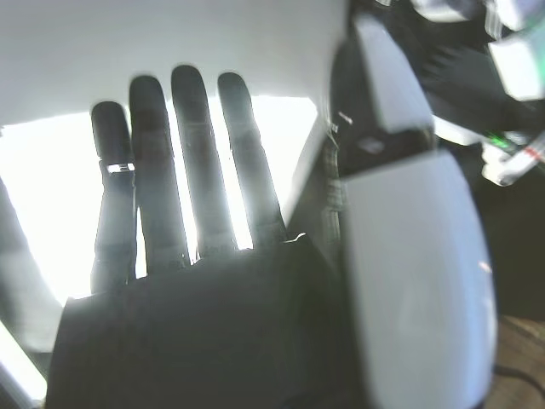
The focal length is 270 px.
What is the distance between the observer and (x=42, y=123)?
1.112 ft

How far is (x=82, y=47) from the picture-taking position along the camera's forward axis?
0.326 metres

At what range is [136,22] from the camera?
35.2cm

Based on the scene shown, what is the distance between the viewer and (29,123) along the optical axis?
330 mm

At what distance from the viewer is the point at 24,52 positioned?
11.53 inches

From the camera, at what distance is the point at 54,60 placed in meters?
0.315

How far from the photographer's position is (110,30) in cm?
33.7
